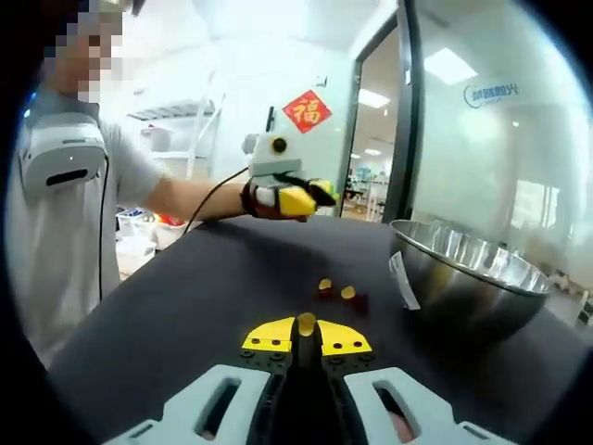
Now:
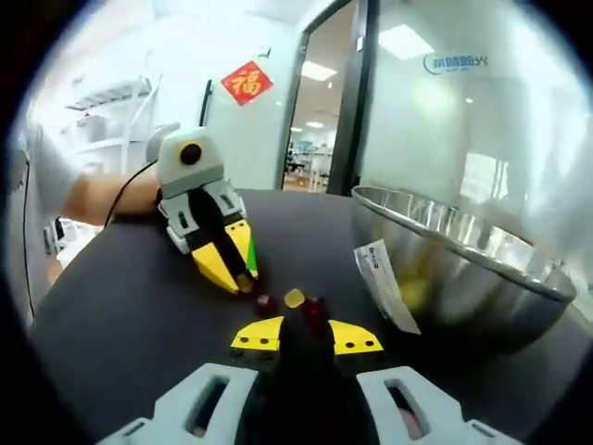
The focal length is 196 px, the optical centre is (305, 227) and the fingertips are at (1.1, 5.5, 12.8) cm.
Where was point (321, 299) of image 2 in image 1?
[365, 295]
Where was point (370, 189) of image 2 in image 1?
[403, 222]
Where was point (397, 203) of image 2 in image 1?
[422, 233]
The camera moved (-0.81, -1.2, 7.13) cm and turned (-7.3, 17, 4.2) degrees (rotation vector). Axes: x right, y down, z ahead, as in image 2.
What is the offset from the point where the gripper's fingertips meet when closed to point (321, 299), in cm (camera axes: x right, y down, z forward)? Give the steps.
Match in image 1: (365, 295)
Lens distortion: small
Without the rotation = (365, 295) rotated by (7.3, -17, -4.2) degrees = (308, 263)
Disparity in y = 263 - 299 = -36 px
Pixels from centre = 263 - 227 = 36 px
Depth = (focal length * move down - pixels from centre * move ahead) / disparity = (196 * (-1.2) - 36 * 7.13) / (-36) = (-235.2 - 256.68) / (-36) = -491.88 / (-36) = 13.7 cm
Right of the camera ~ 1.2 cm
Down from the camera ~ 5.3 cm
From the fingertips = (right, down, depth) - fingertips = (1.2, 5.3, 13.7) - (1.1, 5.5, 12.8) = (0.1, -0.2, 0.9) cm
Between the fingers? maybe
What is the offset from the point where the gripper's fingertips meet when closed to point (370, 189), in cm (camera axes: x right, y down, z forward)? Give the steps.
Match in image 1: (403, 222)
Lens distortion: too large to triangulate
Depth ~ 15.4 cm
Right of the camera ~ 5.4 cm
Down from the camera ~ -3.1 cm
From the fingertips = (right, down, depth) - fingertips = (5.4, -3.1, 15.4) - (1.1, 5.5, 12.8) = (4.3, -8.6, 2.6) cm
Between the fingers? no
